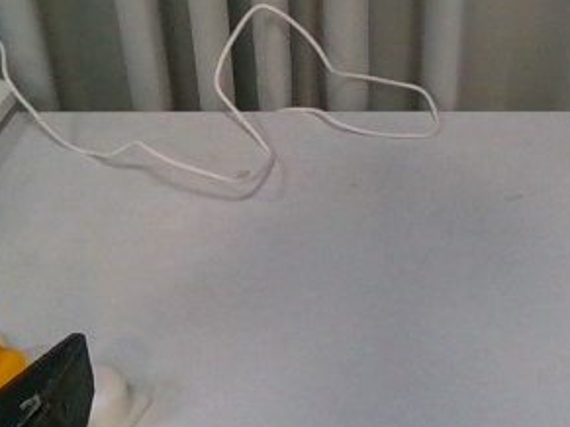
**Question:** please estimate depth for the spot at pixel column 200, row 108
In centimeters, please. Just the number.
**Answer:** 62.5

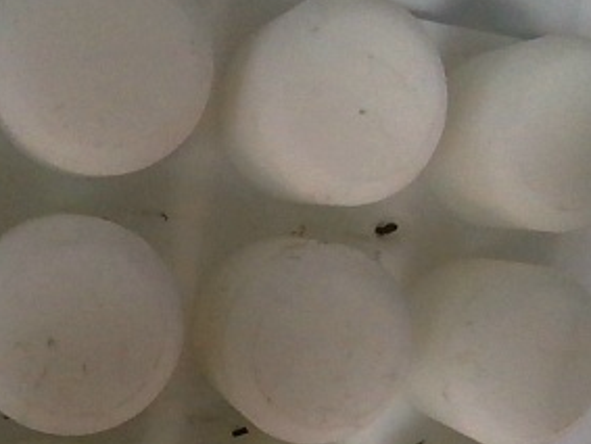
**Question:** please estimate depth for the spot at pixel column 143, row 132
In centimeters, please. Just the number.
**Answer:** 9.7

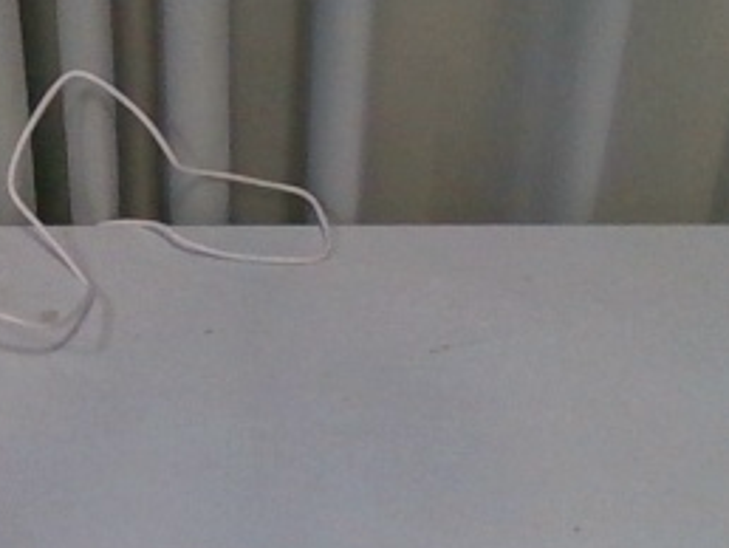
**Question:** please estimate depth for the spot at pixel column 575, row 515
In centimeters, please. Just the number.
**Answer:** 41.7

